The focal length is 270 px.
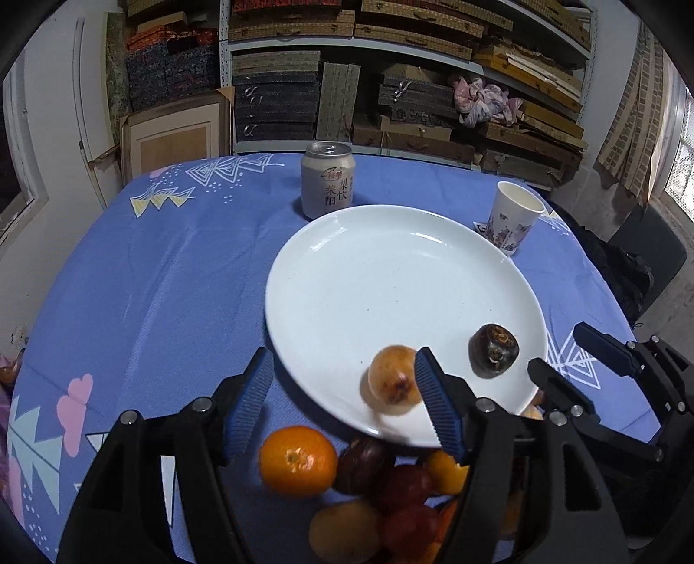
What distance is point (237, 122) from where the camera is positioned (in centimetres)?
102.0

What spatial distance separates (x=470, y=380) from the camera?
0.619 ft

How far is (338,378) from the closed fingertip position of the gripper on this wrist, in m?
0.061

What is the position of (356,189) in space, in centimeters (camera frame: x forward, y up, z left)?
(37.9, 14.3, -2.1)

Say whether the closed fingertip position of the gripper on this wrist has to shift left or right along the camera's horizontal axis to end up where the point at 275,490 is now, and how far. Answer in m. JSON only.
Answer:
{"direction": "left", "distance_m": 0.038}

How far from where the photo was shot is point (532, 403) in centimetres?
16.0

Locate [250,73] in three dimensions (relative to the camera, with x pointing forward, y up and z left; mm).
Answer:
(851, 942, 411)

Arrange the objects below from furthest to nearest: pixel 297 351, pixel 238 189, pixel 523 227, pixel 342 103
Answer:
pixel 342 103 > pixel 238 189 > pixel 523 227 > pixel 297 351

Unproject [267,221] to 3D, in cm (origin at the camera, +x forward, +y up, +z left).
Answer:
(32.0, 8.1, 9.5)

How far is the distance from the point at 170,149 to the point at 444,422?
4.504ft

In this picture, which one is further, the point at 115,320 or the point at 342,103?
the point at 342,103

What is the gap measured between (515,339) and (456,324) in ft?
0.189

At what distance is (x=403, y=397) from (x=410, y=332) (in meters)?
0.082

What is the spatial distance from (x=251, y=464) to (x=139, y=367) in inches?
5.16

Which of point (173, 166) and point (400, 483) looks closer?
point (400, 483)

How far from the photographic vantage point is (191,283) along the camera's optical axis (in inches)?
9.59

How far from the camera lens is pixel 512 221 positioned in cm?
27.6

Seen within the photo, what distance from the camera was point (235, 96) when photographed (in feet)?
3.023

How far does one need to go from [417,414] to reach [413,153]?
4.116 ft

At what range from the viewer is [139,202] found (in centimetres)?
34.0

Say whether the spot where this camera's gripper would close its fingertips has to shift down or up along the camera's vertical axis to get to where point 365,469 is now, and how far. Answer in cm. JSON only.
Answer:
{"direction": "down", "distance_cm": 6.8}

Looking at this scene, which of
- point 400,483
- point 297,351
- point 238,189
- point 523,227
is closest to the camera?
point 400,483

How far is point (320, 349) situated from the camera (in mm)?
199

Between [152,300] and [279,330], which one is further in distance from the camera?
[152,300]

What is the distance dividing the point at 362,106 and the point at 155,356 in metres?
1.357

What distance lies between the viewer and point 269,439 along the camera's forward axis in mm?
130

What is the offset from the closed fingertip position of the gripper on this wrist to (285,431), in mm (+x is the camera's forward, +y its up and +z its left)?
(4, -48, 33)
